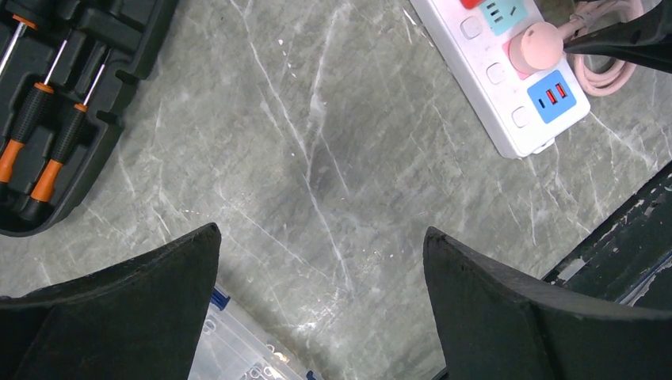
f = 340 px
Quick one, camera's view: which side of the white power strip is farther from the gripper, left or right?
Answer:
right
If the round pink plug were pushed a little toward the right edge of the frame, would it get farther from the centre?
Answer:
yes
Hand placement for shoving the round pink plug away from the gripper: left or right side of it, from the camera's view?
Answer:
left
